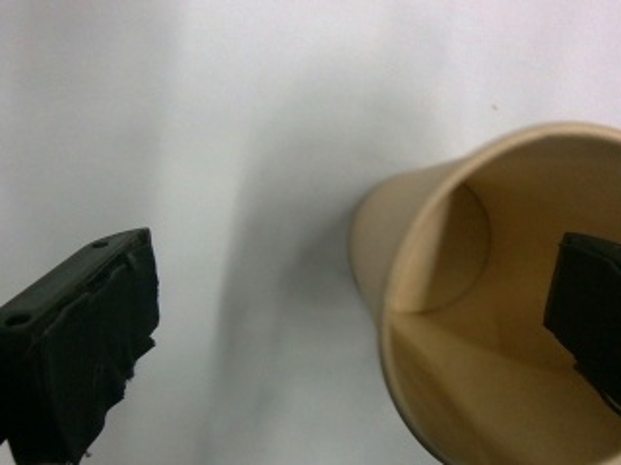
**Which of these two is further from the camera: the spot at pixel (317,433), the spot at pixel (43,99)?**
The spot at pixel (317,433) sits farther back.

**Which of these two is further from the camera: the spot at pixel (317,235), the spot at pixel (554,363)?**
The spot at pixel (317,235) sits farther back.

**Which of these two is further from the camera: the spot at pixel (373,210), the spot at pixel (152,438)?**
The spot at pixel (152,438) sits farther back.

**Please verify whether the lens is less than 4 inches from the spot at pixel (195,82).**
no

